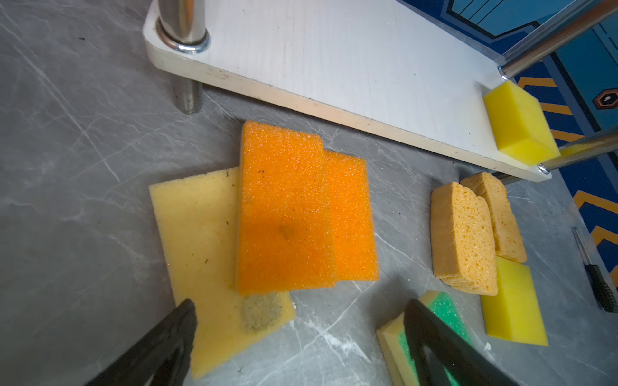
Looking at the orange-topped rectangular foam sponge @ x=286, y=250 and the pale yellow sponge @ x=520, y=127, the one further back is the pale yellow sponge.
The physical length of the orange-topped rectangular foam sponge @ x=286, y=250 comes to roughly eleven centimetres.
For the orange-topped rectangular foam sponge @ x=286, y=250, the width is seven centimetres.
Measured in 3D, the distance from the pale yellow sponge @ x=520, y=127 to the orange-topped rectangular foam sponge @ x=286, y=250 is thirty-one centimetres.
